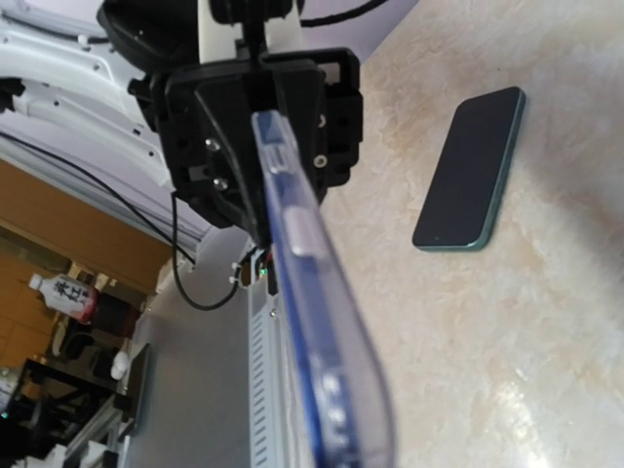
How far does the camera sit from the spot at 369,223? Depth: 477 millimetres.
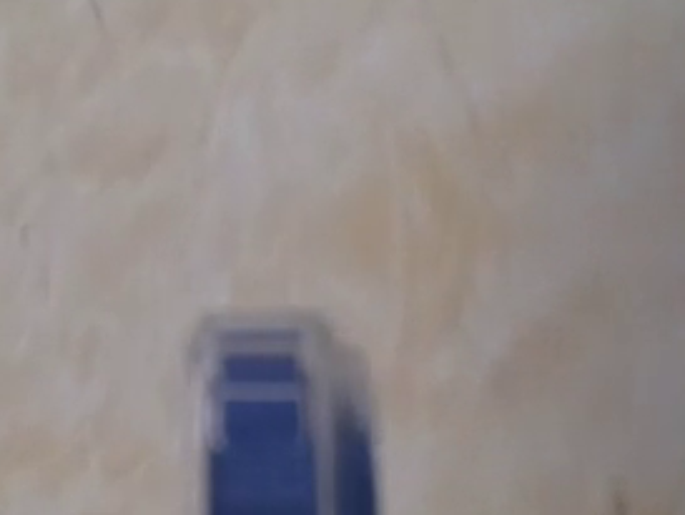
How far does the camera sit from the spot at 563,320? Depth: 223 millimetres.
